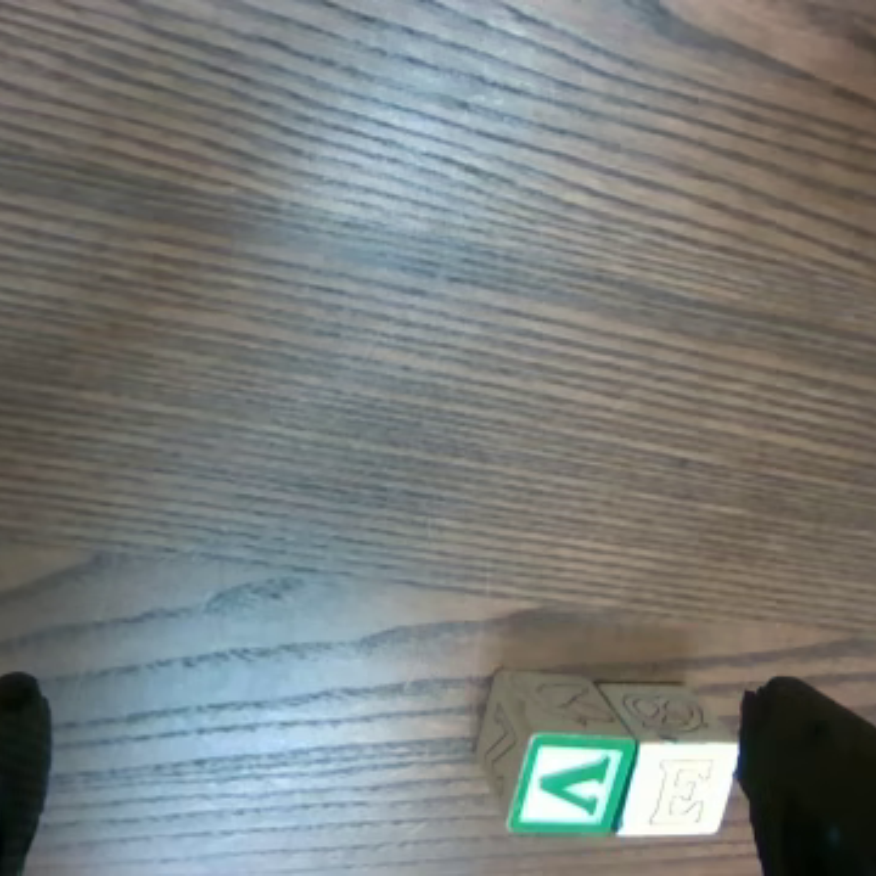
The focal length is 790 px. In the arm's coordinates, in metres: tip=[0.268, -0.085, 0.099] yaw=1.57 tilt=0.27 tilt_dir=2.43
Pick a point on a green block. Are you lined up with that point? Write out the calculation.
Green block: at (573, 779)
Spot straight below the gripper: (310, 465)
Error right in the image: about 0.064 m
Error up in the image: about -0.079 m
Image right, in the arm's axes = (cos(yaw), sin(yaw)) = (cos(1.57), sin(1.57)) = (0.001, 1.000)
Image up, in the arm's axes = (-sin(yaw), cos(yaw)) = (-1.000, 0.001)
Move = error right * image right + error up * image up = 0.064 * (0.001, 1.000) + (-0.079) * (-1.000, 0.001) = (0.079, 0.064) m
Target = tip + move = (0.268, -0.085) + (0.079, 0.064) = (0.347, -0.021) m
Length of the move = sqrt(0.079^2 + 0.064^2) = 0.102 m
Lined up (within 0.02 m)? 0.102 >= 0.02, so no
